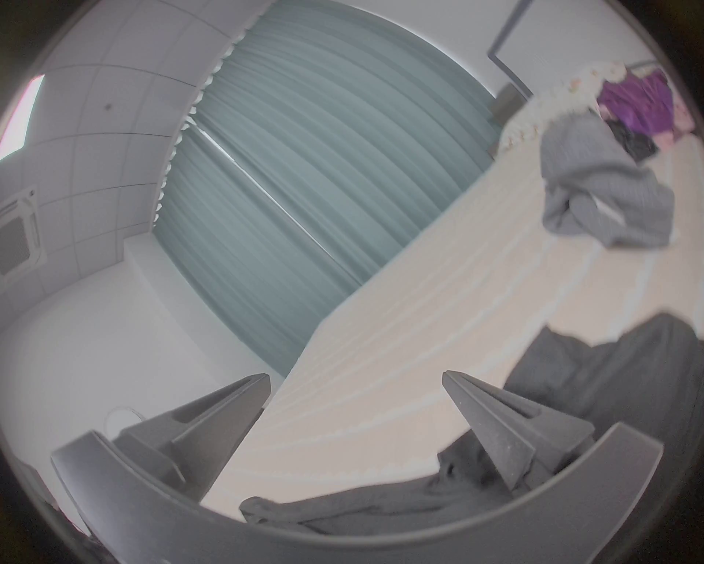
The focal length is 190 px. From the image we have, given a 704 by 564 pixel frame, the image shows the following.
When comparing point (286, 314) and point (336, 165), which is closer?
point (336, 165)

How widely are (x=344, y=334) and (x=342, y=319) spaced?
206 millimetres

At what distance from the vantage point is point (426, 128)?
982 millimetres

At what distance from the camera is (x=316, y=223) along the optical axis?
1364 millimetres

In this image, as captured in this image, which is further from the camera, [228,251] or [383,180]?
[228,251]

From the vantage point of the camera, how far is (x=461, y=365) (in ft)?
0.660

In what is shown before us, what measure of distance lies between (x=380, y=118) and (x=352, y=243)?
891 millimetres

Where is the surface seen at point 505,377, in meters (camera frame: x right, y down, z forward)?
(0.152, 0.094, 0.143)

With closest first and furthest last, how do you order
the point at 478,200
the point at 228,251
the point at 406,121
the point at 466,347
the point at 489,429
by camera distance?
the point at 489,429
the point at 466,347
the point at 478,200
the point at 406,121
the point at 228,251

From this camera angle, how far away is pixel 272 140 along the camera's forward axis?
118.3cm

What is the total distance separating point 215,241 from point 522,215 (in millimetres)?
2181

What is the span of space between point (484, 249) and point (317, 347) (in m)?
0.745

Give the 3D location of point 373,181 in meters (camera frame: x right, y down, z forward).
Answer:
(0.145, -0.669, 1.182)

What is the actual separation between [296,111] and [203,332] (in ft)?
7.629

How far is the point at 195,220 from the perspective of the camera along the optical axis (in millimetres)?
1587

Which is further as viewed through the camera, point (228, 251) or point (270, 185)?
point (228, 251)

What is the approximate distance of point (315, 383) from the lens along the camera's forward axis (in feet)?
1.681

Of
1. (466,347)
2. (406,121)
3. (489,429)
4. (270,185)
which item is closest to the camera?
(489,429)

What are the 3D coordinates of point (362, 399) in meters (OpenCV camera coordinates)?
(0.019, 0.205, 0.300)

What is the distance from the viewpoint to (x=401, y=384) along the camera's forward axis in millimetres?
260

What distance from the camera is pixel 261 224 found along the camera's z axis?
1.467 m

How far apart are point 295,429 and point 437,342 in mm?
378

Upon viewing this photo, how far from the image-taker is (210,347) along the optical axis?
1754mm
